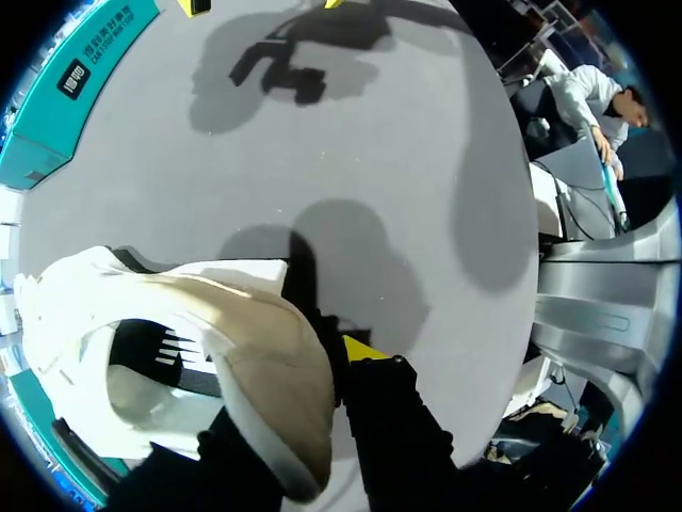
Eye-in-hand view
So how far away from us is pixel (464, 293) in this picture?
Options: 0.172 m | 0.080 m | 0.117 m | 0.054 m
0.172 m
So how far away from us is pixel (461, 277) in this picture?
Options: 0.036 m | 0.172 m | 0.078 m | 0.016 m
0.172 m
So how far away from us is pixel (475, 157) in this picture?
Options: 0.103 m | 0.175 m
0.175 m
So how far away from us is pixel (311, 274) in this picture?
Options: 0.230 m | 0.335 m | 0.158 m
0.158 m
